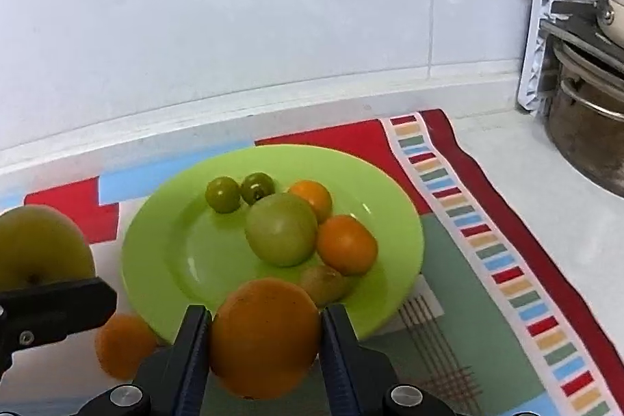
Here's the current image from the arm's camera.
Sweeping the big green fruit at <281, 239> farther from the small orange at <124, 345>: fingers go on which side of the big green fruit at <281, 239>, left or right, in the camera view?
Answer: left
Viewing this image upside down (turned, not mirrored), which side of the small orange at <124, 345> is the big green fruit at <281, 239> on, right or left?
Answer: left
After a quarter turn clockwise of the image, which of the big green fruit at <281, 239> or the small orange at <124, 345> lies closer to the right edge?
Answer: the big green fruit
